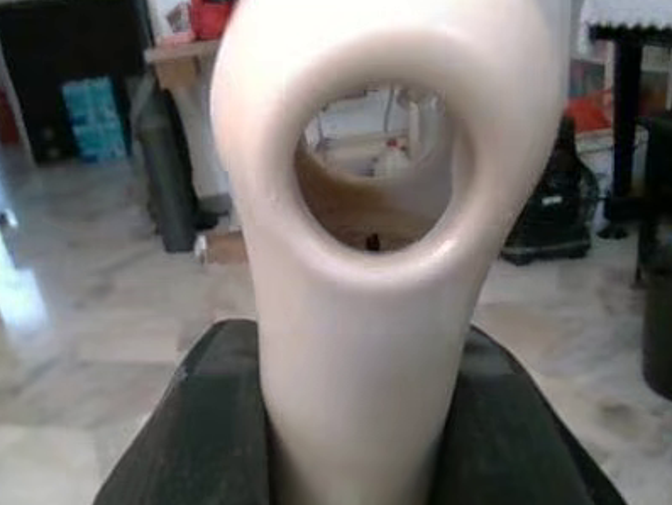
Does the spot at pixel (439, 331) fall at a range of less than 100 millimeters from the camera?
Yes
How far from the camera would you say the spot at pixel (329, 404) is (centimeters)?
Approximately 6.5 centimeters
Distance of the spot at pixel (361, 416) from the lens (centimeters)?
Approximately 6.6 centimeters
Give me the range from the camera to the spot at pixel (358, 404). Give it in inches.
Approximately 2.6 inches
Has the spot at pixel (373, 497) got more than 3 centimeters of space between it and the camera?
Yes
